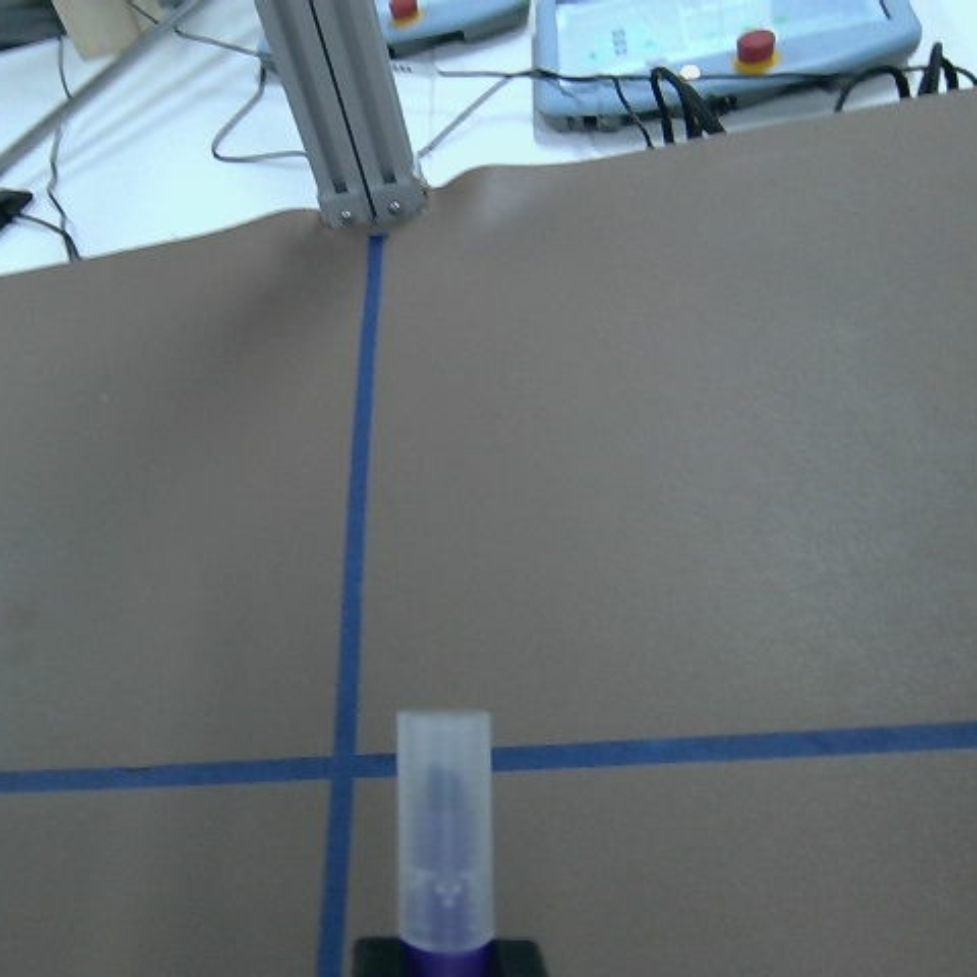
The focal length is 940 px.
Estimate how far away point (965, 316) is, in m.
0.42
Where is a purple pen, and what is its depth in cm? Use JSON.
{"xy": [444, 748], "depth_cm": 22.5}
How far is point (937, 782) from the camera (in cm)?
31.5
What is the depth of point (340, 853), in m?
0.35
